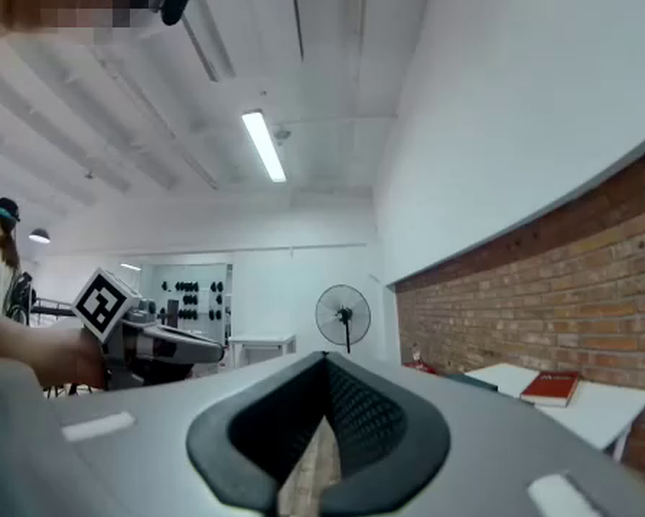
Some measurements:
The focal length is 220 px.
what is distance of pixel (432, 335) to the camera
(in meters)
approx. 1.93 metres
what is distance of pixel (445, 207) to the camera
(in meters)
approx. 1.35 metres
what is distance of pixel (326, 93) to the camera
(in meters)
approx. 1.91 metres
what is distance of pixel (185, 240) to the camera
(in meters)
approx. 3.80 metres
